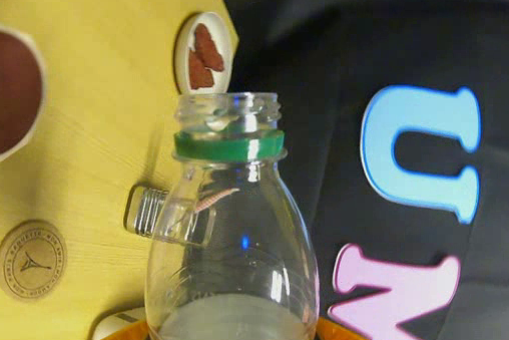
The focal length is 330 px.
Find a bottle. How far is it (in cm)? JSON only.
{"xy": [230, 297], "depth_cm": 8.9}
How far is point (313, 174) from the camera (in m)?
0.666
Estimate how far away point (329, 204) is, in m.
0.646
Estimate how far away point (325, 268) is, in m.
0.623
